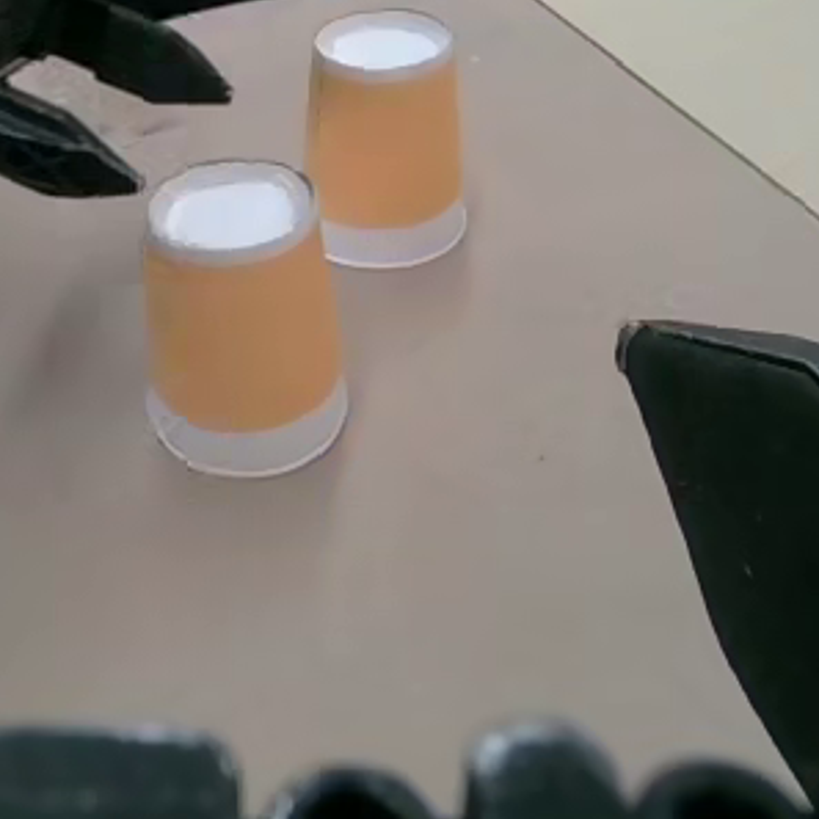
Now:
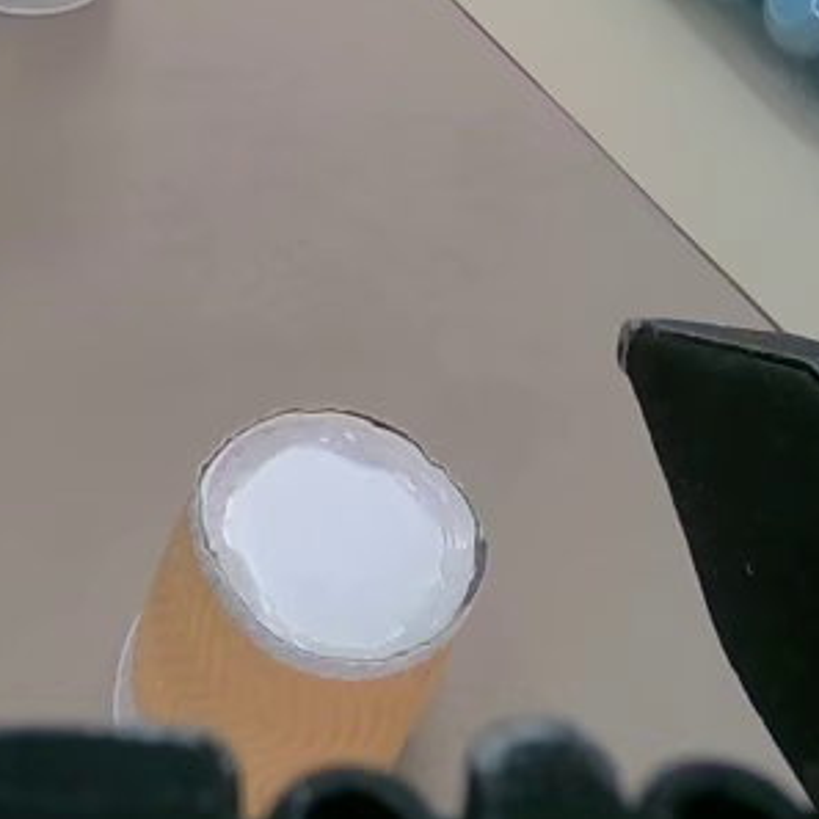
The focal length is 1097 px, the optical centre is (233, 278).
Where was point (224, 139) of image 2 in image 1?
[585, 382]
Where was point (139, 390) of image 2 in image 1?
[505, 643]
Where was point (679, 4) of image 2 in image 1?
out of view
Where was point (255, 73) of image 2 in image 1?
[614, 313]
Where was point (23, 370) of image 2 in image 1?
[387, 618]
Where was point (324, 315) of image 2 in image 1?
hidden
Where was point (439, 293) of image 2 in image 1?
out of view
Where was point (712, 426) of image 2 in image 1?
on the gripper
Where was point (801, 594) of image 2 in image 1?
on the gripper
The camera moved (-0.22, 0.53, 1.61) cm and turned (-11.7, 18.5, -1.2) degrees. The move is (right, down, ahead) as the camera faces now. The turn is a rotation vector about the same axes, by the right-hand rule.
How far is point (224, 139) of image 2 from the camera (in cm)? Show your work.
In image 1: (585, 382)
Lens distortion: small
Corrected for the turn = (585, 382) rotated by (11.7, -18.5, 1.2) degrees = (219, 159)
Shift in y = 159 - 139 = 20 px
Pixels from centre = 159 - 278 = -119 px
Depth = (focal length * move down - pixels from centre * move ahead) / shift = (1097 * 0.53 - (-119) * 1.61) / 20 = (581.41 - (-191.59)) / 20 = 773 / 20 = 38.6 cm
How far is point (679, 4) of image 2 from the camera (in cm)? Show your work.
In image 1: out of view, so can't triangulate
Estimated depth: about 50.0 cm
